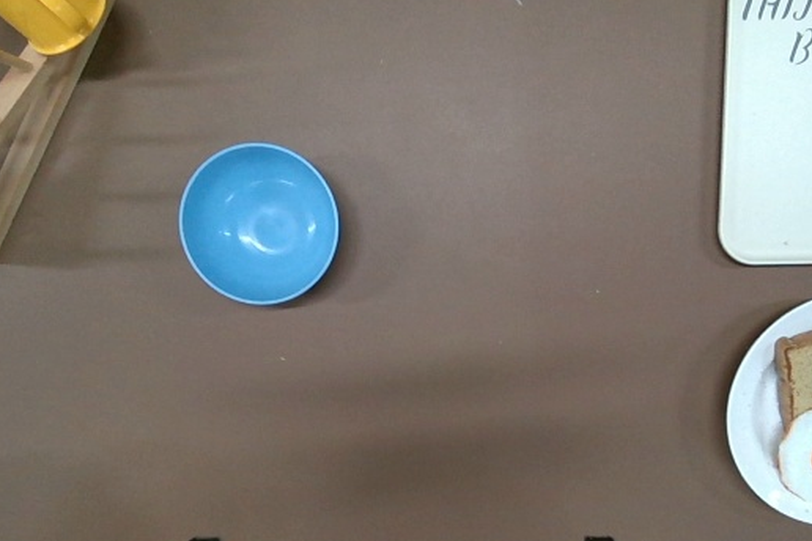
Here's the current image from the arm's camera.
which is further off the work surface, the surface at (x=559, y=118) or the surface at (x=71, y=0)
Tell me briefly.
The surface at (x=71, y=0) is higher.
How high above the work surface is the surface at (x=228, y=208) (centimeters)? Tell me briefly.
It's 2.3 cm up.
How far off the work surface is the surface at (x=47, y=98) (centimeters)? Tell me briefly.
It's 1.7 cm up.
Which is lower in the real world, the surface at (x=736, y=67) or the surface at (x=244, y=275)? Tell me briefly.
It's the surface at (x=736, y=67).
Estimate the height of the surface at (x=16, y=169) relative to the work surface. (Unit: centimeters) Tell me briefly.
It's 1.5 cm up.
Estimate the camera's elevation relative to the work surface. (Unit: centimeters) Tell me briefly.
It's 56.8 cm up.
